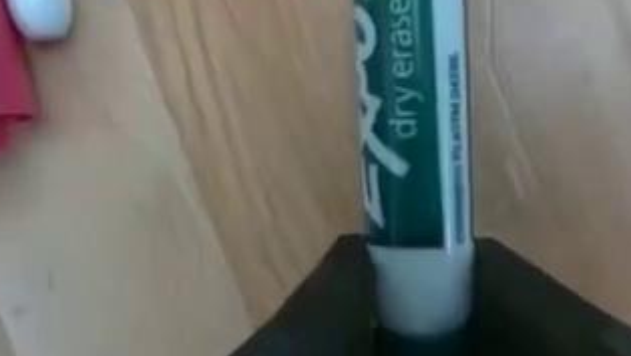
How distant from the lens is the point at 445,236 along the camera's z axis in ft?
0.294

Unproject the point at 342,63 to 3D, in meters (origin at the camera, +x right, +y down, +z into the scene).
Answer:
(0.004, -0.018, 0.103)

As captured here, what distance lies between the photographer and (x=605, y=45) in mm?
96

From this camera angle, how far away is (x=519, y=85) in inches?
3.90

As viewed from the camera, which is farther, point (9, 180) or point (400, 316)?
point (9, 180)

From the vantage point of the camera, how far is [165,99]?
10.9 cm

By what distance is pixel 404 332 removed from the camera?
0.300 ft

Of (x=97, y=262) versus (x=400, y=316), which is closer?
(x=400, y=316)

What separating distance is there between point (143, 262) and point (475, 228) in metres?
0.055

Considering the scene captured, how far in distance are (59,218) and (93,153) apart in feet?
0.041

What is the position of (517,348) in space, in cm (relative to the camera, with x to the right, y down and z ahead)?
(2.4, 2.0, 7.7)

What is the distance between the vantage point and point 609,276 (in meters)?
0.099

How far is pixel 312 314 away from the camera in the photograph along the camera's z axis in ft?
0.252

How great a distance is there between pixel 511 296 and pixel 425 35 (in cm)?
3.6

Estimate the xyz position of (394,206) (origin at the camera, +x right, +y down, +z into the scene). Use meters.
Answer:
(0.011, 0.004, 0.090)

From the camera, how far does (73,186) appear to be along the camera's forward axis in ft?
0.369

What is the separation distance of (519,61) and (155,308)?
0.235 ft

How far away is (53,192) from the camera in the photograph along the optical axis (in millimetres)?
113
